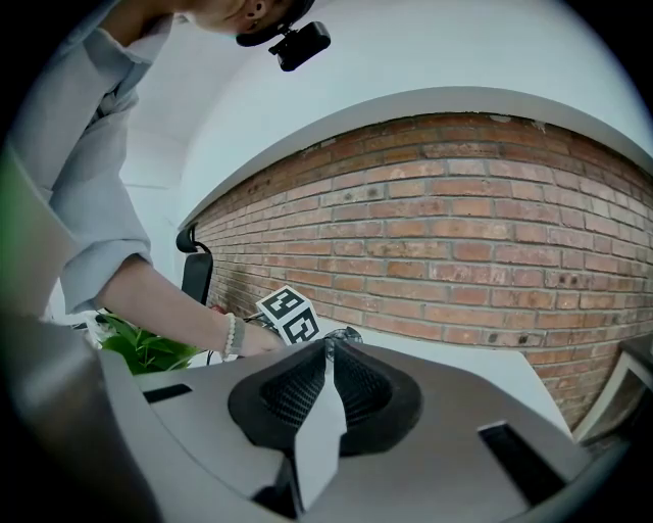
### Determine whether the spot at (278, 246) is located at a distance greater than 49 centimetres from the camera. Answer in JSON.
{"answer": true}

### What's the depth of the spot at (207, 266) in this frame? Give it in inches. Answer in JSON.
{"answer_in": 28.7}

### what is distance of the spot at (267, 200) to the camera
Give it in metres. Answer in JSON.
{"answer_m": 0.780}

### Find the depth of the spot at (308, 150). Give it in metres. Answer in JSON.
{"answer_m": 0.605}

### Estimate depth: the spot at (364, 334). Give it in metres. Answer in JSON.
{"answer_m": 0.494}

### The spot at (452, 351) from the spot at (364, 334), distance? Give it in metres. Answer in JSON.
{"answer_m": 0.282}

